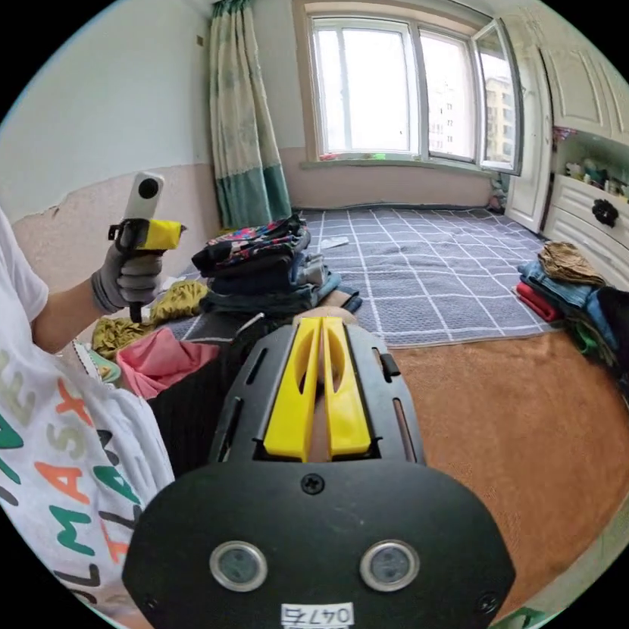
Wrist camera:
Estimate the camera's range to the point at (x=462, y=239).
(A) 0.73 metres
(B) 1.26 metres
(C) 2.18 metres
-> (B)
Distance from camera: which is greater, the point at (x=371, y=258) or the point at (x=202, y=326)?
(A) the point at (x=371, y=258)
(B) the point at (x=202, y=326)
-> (A)
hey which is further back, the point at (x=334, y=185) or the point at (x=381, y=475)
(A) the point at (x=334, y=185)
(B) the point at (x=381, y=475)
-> (A)
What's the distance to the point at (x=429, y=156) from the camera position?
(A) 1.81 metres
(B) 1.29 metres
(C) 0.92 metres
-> (A)
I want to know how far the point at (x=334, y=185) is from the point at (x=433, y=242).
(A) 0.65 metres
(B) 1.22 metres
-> (B)
